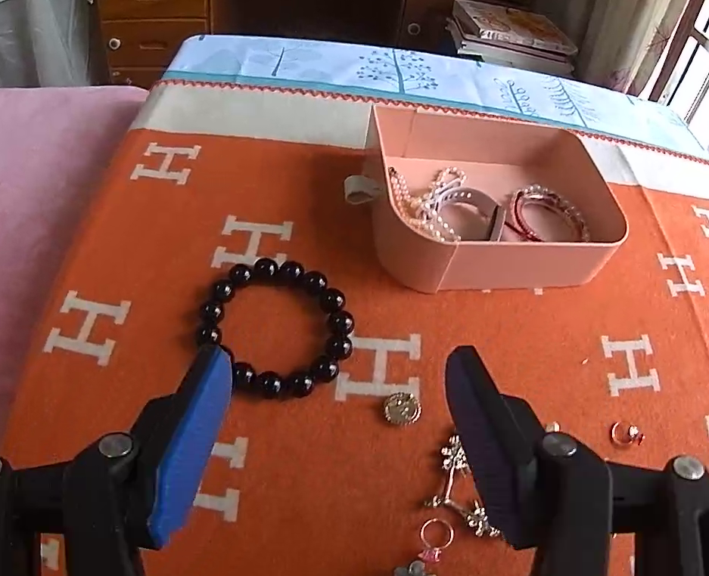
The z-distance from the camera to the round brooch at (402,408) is 24.4 cm.
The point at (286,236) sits 30.5 cm from the camera.
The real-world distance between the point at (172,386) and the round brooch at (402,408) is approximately 12.4 cm.
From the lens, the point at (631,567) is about 19.8 cm away.
